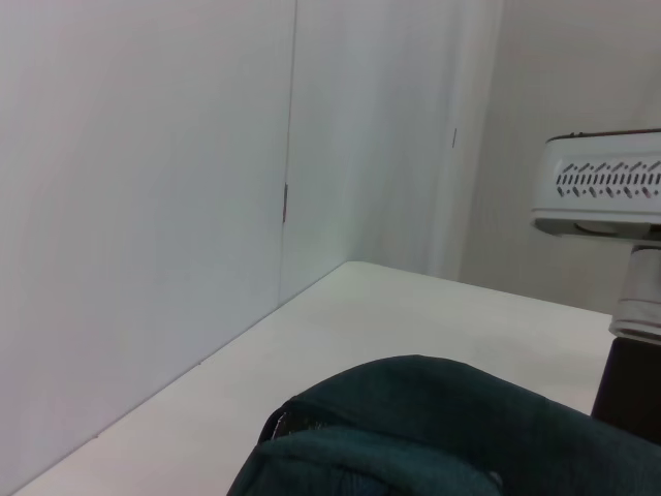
closer one? point (x=476, y=56) / point (x=148, y=28)
point (x=148, y=28)
What distance is point (x=373, y=68) from the camera at (cm)? A rough figure will do.
82
Q: distance between point (x=114, y=408) and point (x=235, y=392) (cm)? A rough figure will do.
11
What is the Euclidean distance between point (x=570, y=112) and point (x=148, y=28) (cm)? A rough figure will do.
136
